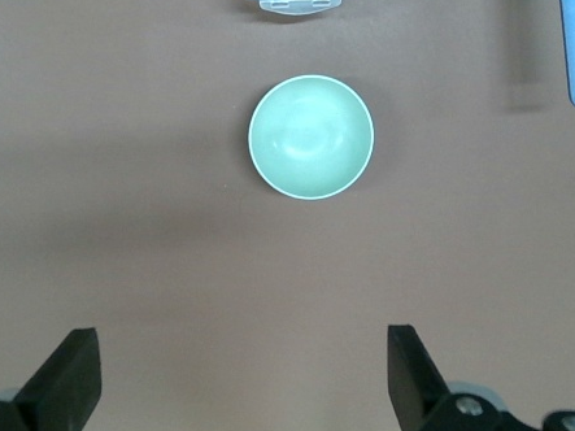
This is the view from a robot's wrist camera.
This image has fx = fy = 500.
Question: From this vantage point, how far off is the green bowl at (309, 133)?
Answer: approx. 583 millimeters

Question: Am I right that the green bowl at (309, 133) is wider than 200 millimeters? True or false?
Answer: false

